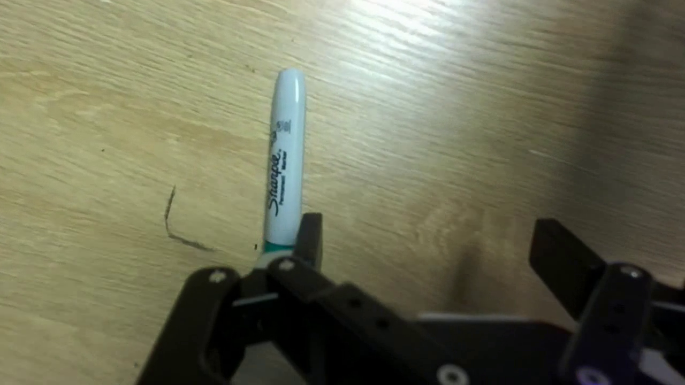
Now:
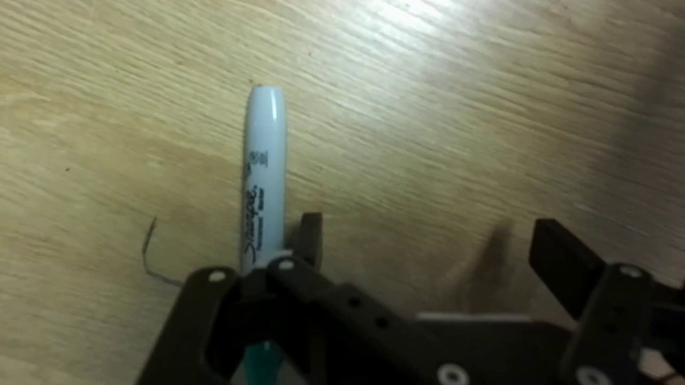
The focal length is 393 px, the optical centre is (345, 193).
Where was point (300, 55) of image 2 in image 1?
[286, 42]
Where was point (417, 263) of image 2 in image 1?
[401, 213]
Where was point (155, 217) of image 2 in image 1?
[174, 186]
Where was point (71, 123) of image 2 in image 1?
[105, 112]
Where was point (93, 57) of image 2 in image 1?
[122, 57]
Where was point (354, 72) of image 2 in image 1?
[331, 52]
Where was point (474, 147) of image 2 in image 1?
[439, 106]
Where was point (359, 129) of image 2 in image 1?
[340, 98]
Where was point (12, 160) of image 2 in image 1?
[59, 145]
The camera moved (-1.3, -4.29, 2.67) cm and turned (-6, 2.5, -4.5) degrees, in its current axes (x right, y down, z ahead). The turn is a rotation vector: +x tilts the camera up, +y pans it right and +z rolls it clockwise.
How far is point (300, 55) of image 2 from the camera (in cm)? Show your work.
In image 1: (286, 42)
Lens distortion: small
With the camera's turn undone = (286, 42) rotated by (6, -2.5, 4.5) degrees = (279, -14)
Parallax in y = -14 - 55 = -69 px
Pixels from centre = -14 - 193 = -207 px
Depth = (focal length × move down - pixels from centre × move ahead) / parallax = (393 × (-4.29) - (-207) × 2.67) / (-69) = (-1685.97 - (-552.69)) / (-69) = -1133.28 / (-69) = 16.4 cm
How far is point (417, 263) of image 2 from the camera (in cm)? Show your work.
In image 1: (401, 213)
Lens distortion: small
With the camera's turn undone = (401, 213) rotated by (6, -2.5, 4.5) degrees = (383, 175)
Parallax in y = 175 - 263 = -88 px
Pixels from centre = 175 - 193 = -18 px
Depth = (focal length × move down - pixels from centre × move ahead) / parallax = (393 × (-4.29) - (-18) × 2.67) / (-88) = (-1685.97 - (-48.06)) / (-88) = -1637.91 / (-88) = 18.6 cm
